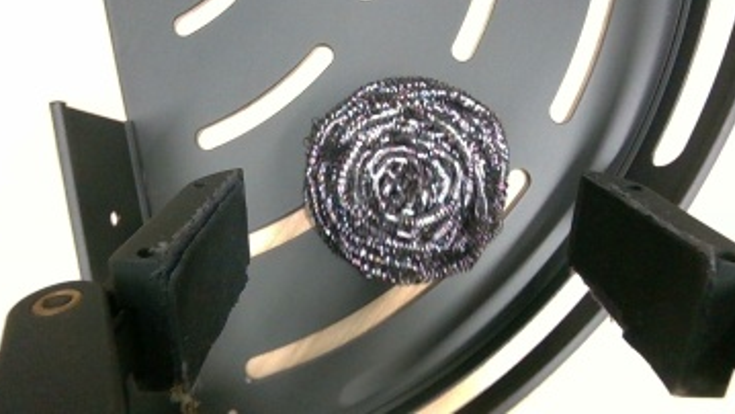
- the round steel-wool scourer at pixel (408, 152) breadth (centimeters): 5.4
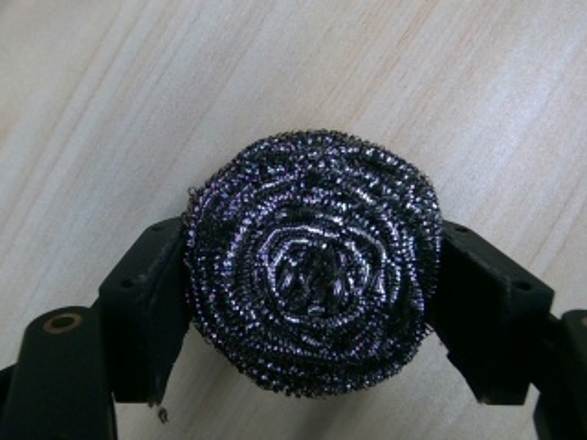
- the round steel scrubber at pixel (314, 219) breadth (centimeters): 5.3
